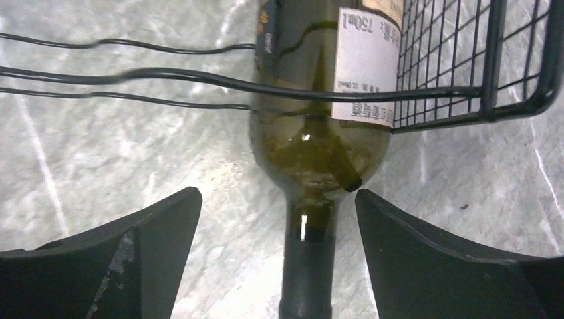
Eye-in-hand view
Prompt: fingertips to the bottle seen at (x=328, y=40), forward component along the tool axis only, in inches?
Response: 1.1in

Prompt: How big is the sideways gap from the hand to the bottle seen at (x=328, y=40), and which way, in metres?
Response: 0.022m right

